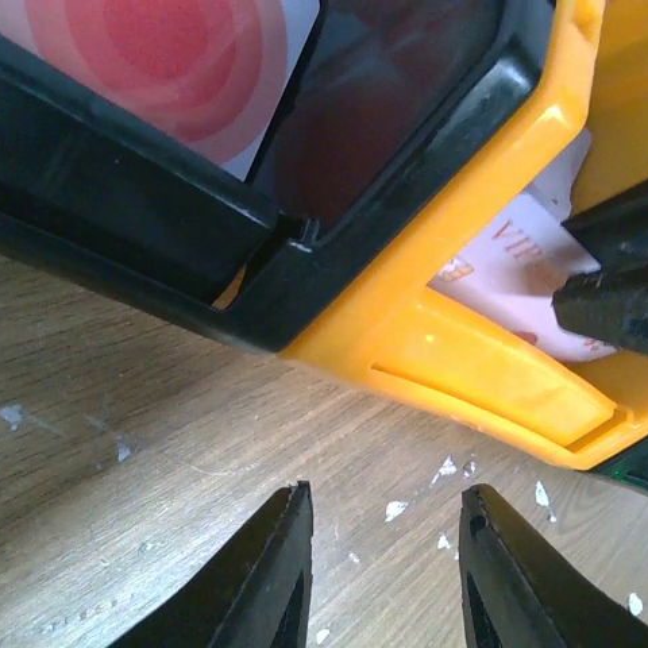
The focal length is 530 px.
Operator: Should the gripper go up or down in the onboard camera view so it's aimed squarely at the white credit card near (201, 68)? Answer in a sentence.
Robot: Camera frame says up.
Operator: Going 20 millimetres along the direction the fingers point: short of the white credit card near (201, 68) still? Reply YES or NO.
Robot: YES
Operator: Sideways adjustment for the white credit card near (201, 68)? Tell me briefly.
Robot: Around 36 millimetres to the left.
